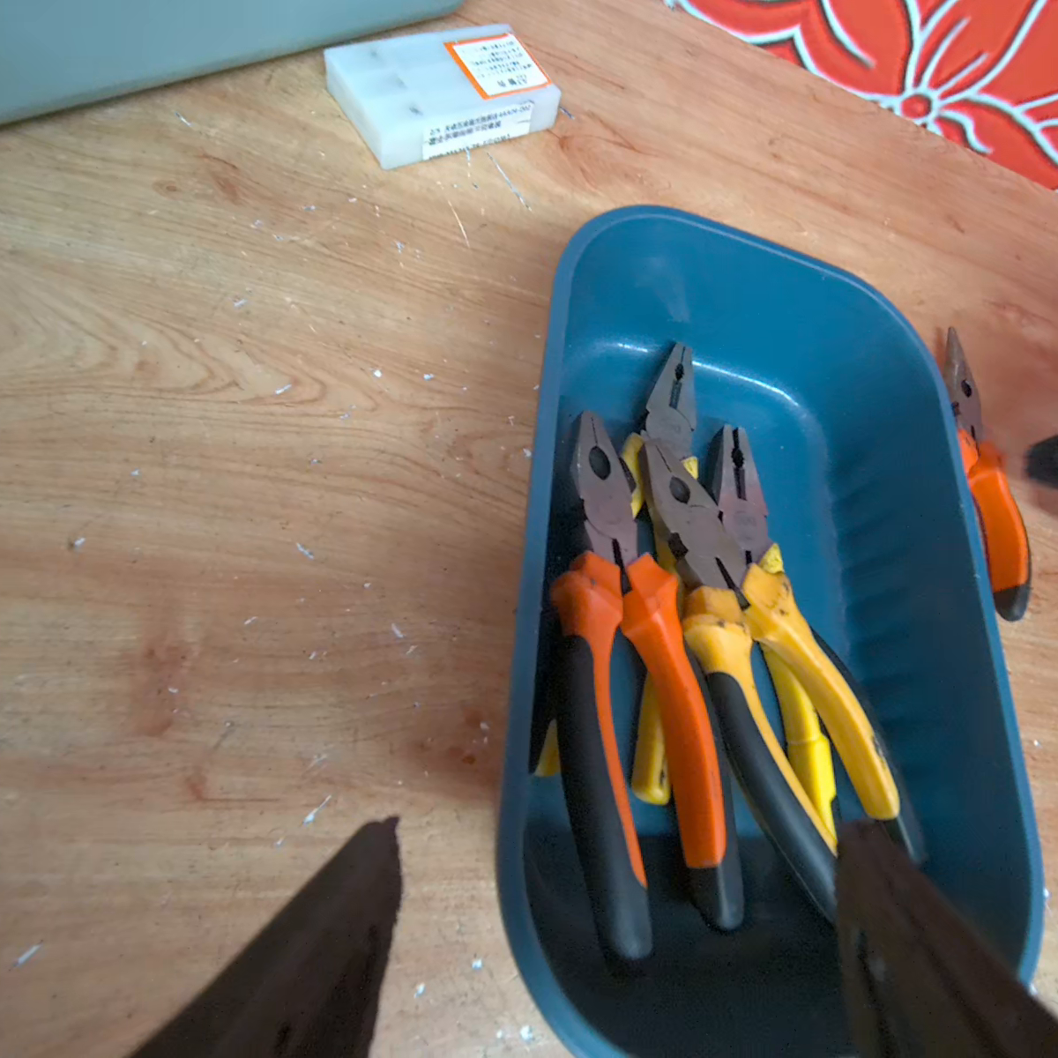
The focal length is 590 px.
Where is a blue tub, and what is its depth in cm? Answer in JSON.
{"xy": [815, 368], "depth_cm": 27.2}
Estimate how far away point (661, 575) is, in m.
0.20
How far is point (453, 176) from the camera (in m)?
0.27
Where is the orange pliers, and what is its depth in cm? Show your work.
Pixel: (997, 509)
Edge pixels: (958, 336), (1021, 616)
Apparent size = √((1021 - 958)² + (616 - 336)²) = 287 px
Actual size ≈ 15.7 cm
Distance = focal length · actual size / apparent size = 590 · 15.7 / 287 = 32.3 cm
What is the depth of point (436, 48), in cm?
27.2
